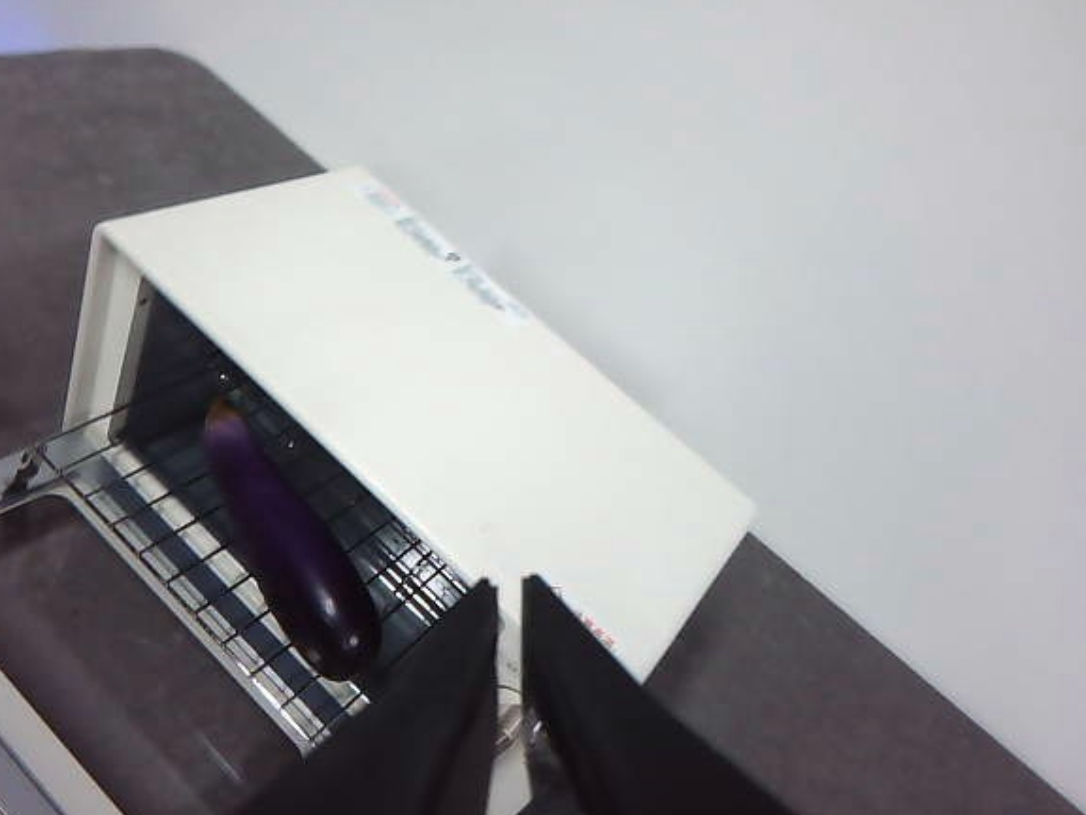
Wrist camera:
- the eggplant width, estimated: 49 millimetres
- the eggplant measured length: 177 millimetres
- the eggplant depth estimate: 467 millimetres
